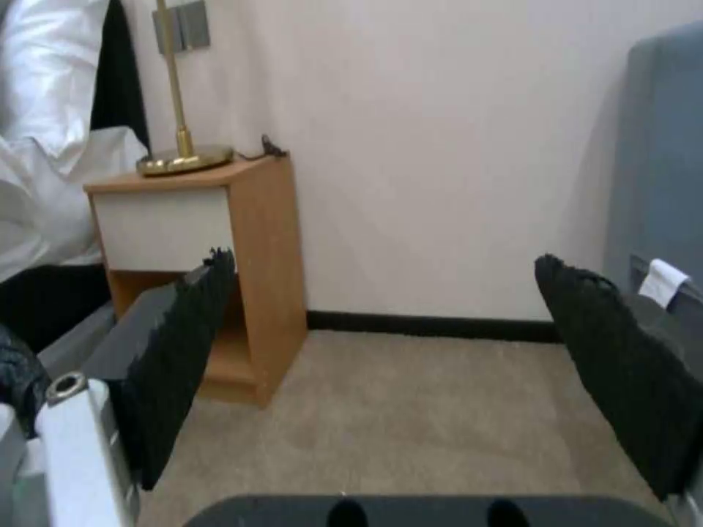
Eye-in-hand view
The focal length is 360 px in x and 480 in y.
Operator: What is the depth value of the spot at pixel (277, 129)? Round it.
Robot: roughly 41 inches
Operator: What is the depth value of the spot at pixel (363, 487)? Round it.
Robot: roughly 27 inches
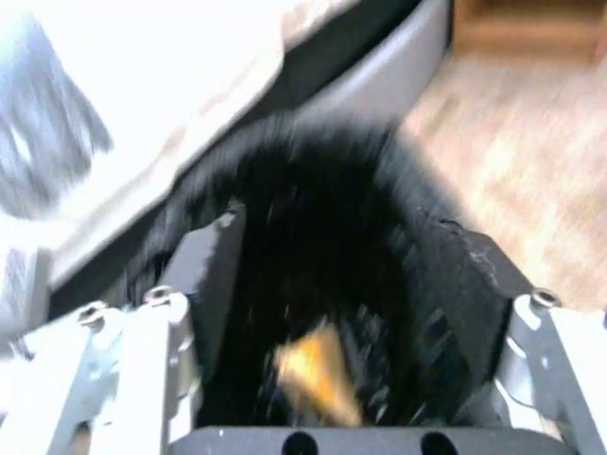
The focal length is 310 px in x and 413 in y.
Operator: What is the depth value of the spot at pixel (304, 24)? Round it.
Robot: roughly 26 inches
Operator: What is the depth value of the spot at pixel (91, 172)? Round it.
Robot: roughly 16 inches
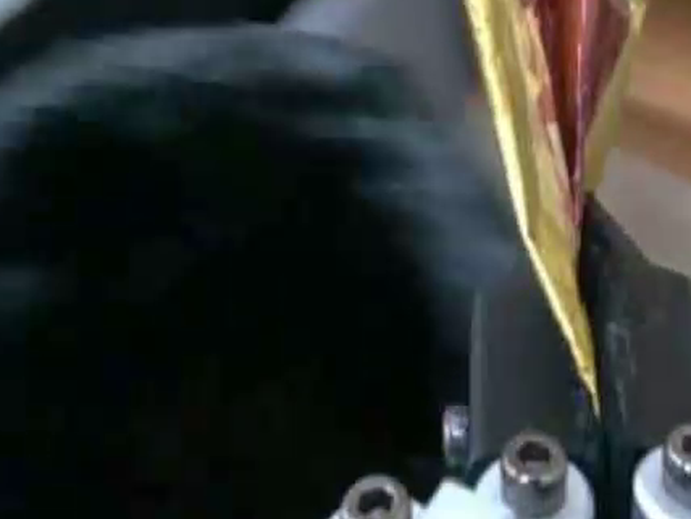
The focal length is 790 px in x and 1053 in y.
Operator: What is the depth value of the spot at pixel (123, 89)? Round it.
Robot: roughly 9 inches
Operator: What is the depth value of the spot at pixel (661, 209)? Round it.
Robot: roughly 27 inches
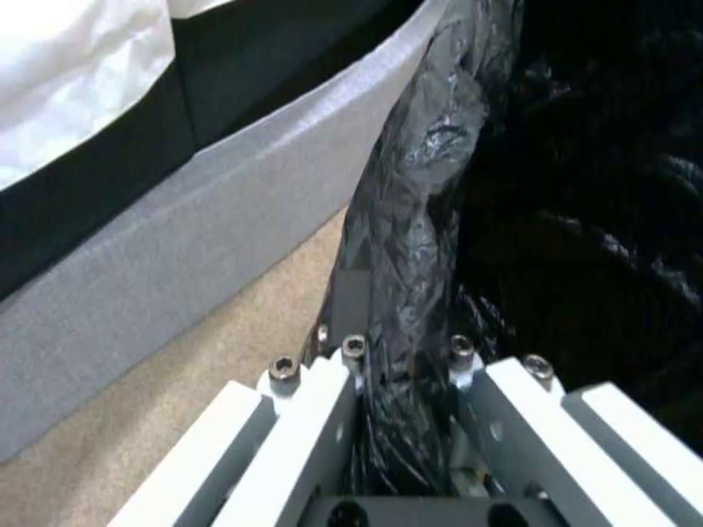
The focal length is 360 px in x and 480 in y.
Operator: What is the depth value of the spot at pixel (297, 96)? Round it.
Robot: roughly 20 inches
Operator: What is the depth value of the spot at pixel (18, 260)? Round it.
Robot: roughly 12 inches
